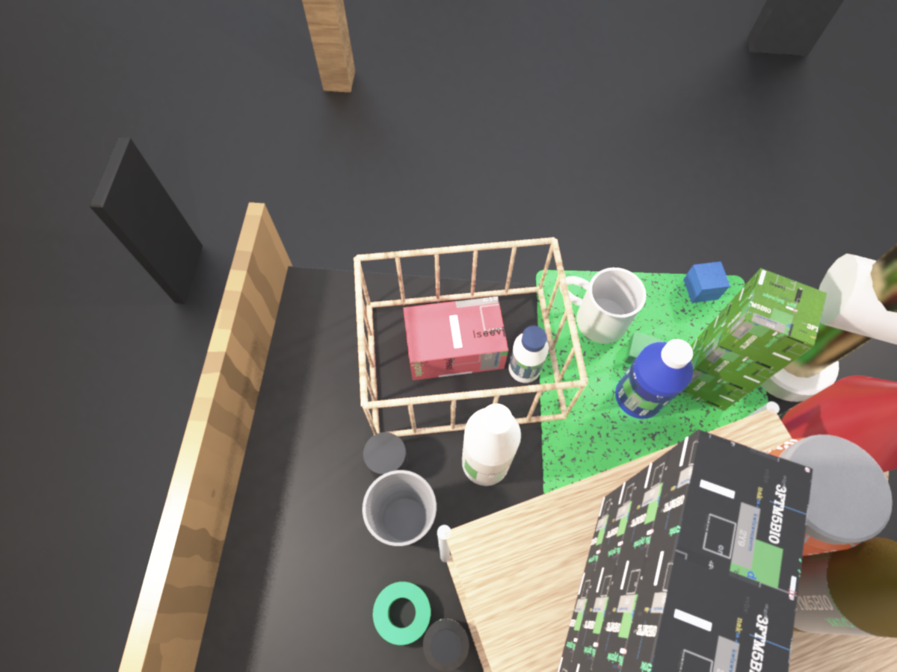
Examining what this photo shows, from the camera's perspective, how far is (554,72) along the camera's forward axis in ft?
7.654

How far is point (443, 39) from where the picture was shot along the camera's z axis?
2.410 m

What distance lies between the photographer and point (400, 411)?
78.9cm

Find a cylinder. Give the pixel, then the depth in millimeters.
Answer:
(385, 454), 706 millimeters

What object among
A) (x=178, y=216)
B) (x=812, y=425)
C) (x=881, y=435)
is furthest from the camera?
(x=178, y=216)

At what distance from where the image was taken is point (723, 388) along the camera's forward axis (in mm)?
740

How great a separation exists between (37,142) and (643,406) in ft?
7.860

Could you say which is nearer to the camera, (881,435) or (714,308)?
(881,435)

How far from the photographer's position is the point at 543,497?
1.620 feet

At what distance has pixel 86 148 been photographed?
2.171 m

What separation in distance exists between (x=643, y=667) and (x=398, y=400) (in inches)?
16.47

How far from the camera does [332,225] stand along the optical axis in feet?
6.667

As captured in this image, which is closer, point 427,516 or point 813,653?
point 813,653

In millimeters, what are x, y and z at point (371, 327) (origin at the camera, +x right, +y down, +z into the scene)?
(-106, -12, 830)

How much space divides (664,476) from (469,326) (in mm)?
451

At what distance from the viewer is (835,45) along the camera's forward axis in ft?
7.872

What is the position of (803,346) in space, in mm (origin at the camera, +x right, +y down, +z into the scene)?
(358, 11, 602)

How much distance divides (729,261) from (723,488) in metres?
1.887
